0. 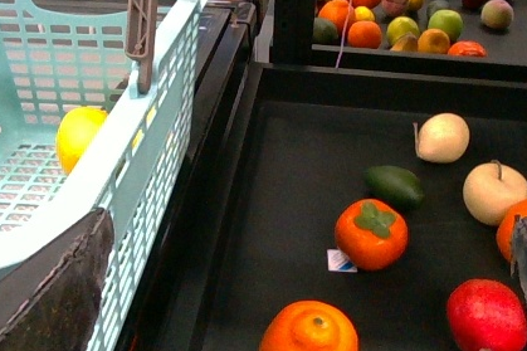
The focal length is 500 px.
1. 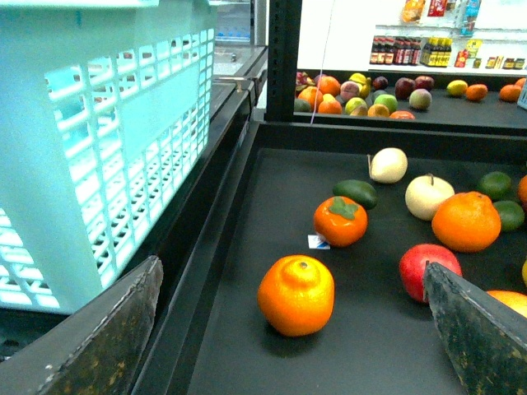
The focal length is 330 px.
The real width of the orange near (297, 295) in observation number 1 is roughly 10.0 cm.
